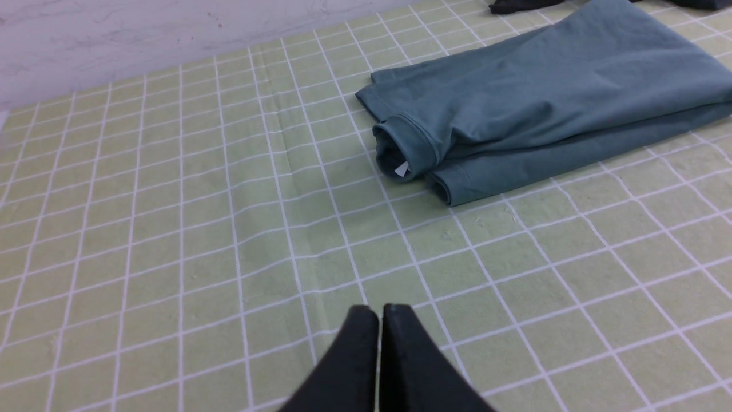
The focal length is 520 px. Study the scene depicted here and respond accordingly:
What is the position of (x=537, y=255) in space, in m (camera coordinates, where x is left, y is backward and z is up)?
(-0.131, -0.401, -0.033)

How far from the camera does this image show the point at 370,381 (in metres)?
0.085

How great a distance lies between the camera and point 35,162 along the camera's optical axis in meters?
0.591

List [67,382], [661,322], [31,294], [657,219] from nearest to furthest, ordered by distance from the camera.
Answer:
[661,322], [67,382], [657,219], [31,294]

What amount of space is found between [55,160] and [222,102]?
0.197m

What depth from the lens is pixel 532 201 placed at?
44.2cm

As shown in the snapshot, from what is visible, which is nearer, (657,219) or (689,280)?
(689,280)

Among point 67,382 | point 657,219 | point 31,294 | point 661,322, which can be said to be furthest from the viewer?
point 31,294

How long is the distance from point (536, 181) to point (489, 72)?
0.137m

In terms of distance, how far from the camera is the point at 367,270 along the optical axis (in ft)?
1.354

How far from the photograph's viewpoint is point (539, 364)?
1.111 ft

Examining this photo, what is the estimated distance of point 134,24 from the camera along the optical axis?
2.244 feet

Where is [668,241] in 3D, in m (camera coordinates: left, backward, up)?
(-0.228, -0.394, -0.022)

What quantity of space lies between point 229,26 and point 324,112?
24.4 cm

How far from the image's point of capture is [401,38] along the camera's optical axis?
0.687 m

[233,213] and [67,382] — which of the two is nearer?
[67,382]

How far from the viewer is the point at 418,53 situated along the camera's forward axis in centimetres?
65.1

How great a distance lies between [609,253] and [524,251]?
0.062 metres

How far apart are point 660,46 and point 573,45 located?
82 mm

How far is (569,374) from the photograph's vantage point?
1.088 feet

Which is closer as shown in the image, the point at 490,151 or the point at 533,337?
the point at 533,337

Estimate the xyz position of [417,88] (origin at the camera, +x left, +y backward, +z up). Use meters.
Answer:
(-0.055, -0.578, 0.139)

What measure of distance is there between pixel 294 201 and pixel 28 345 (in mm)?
241
